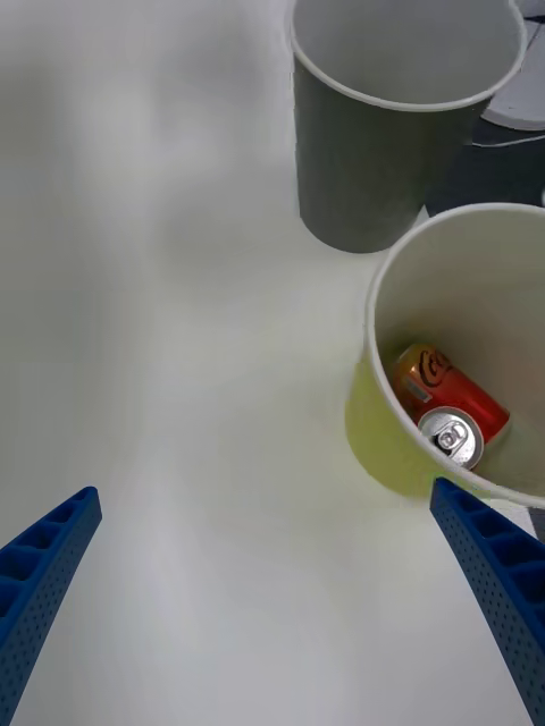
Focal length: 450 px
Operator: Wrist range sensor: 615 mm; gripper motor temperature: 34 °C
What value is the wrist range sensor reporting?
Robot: 615 mm
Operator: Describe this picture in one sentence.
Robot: Two blue gripper fingers reach over a white surface with a grey bin and a yellow-green bin on the right, the latter with red Coca-Cola packaging inside.
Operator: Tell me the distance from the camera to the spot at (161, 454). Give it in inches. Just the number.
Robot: 19.1
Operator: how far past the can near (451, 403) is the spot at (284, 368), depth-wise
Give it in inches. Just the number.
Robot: 3.3
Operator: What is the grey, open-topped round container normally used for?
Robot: It is normally used for holding things or collecting waste.
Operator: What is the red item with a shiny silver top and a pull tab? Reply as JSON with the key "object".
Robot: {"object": "drink can"}
